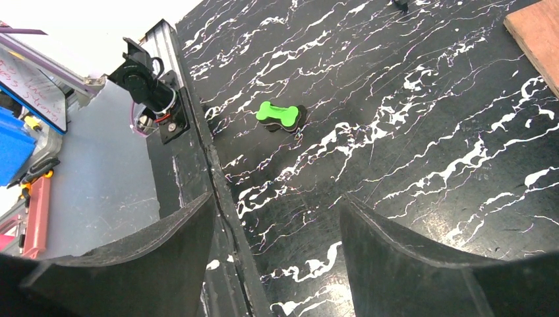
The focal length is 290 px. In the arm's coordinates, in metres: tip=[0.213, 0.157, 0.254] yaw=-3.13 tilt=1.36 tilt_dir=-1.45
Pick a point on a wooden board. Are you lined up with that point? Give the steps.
Wooden board: pixel (530, 23)
Where the gripper would land, going straight down: (357, 256)
Offset right in the picture ≈ 0.248 m
Offset up in the picture ≈ 0.252 m
Picture right, in the arm's axes = (cos(yaw), sin(yaw)) = (cos(-3.13), sin(-3.13)) = (-1.000, -0.012)
Picture up, in the arm's axes = (-sin(yaw), cos(yaw)) = (0.012, -1.000)
Move = offset right × picture right + offset up × picture up = 0.248 × (-1.000, -0.012) + 0.252 × (0.012, -1.000) = (-0.245, -0.255) m
Goal = tip + move = (0.213, 0.157) + (-0.245, -0.255) = (-0.032, -0.098) m
Distance to move = √((-0.245)² + (-0.255)²) = 0.354 m
Lined up (within 0.02 m)? 0.354 ≥ 0.02, so no
